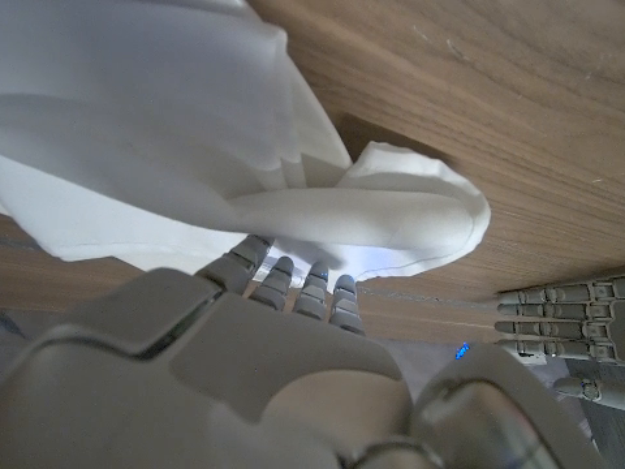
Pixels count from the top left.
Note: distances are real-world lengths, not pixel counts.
The distance from the spot at x=610, y=229 to the spot at x=492, y=292 is 17 cm.
The distance from the spot at x=564, y=301 to the spot at x=11, y=253 is 59 cm.
The distance from the spot at x=548, y=159 to the spot at x=538, y=94 is 5 cm.
The spot at x=492, y=292 appears at a camera distance of 38 cm.
Of the spot at x=485, y=52 and the spot at x=564, y=301, the one sitting further away is the spot at x=564, y=301.
From the viewpoint of this photo, the spot at x=11, y=253 is 28 cm away.
